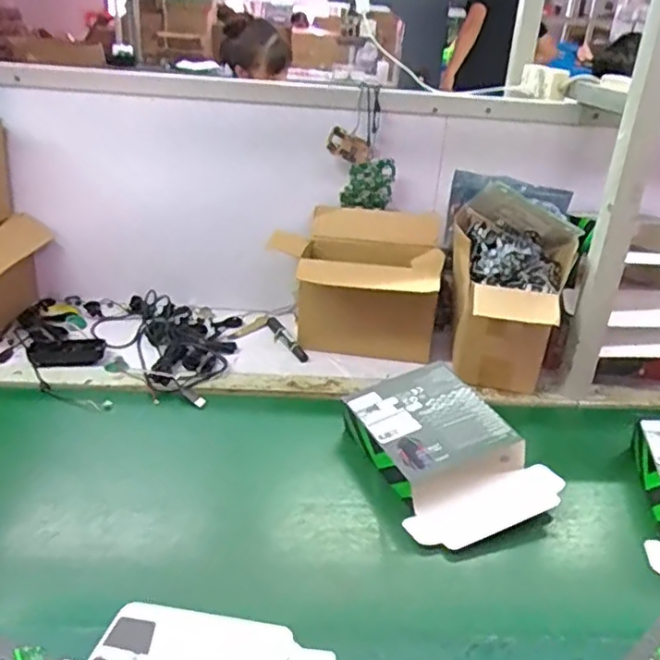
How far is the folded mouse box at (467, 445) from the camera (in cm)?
80.4
